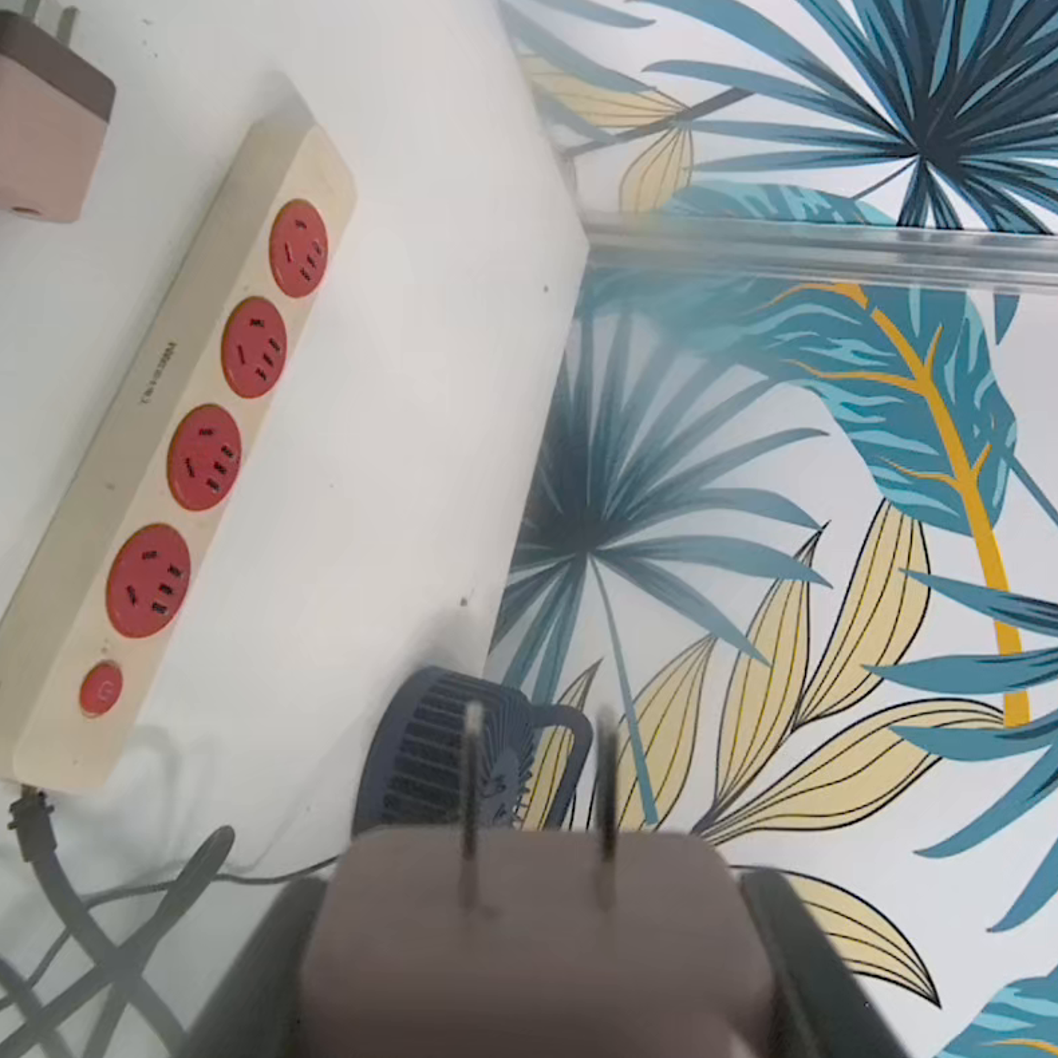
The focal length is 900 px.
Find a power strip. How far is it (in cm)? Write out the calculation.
Pixel: (152, 460)
Endpoints: (13, 783), (326, 137)
Size in the image = sqrt((326 - 13)^2 + (783 - 137)^2) = 718 px
True size: about 24.7 cm
Depth = focal length * true size / size in the image = 900 * 24.7 / 718 = 31.0 cm
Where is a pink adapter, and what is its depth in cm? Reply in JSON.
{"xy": [533, 975], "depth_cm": 7.3}
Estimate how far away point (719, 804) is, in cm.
64.3
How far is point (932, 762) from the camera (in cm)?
61.2
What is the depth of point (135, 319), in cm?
33.2
